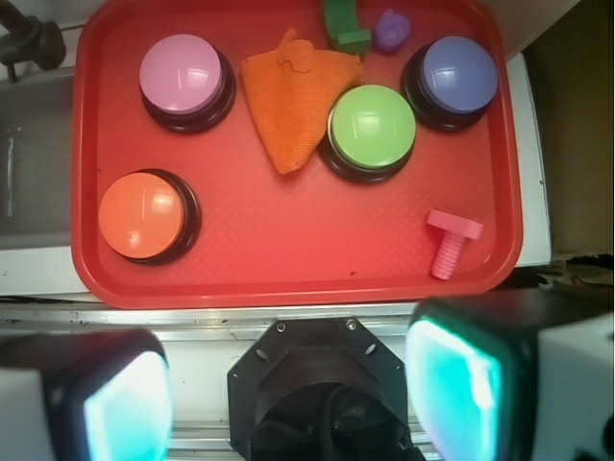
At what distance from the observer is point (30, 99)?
341mm

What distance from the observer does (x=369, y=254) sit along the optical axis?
0.328 metres

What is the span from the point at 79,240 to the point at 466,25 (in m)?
0.476

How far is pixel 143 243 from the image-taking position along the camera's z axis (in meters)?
0.283

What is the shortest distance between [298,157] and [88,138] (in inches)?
8.78

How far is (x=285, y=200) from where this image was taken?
0.329 metres

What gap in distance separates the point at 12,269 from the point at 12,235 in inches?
1.51

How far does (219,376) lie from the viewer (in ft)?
1.058

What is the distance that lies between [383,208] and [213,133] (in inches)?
7.68

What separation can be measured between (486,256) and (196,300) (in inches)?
11.93

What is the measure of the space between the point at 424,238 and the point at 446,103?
0.135 metres

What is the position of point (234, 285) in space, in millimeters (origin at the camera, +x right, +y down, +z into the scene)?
(-58, 51, 321)

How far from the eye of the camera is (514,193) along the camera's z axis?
315mm

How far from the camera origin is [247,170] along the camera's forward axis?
330mm

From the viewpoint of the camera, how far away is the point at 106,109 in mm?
331

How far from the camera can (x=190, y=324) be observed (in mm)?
323

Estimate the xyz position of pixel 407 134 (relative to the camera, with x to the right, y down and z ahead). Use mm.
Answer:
(107, -93, 290)

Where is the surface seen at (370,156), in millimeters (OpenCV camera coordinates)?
(72, -73, 292)
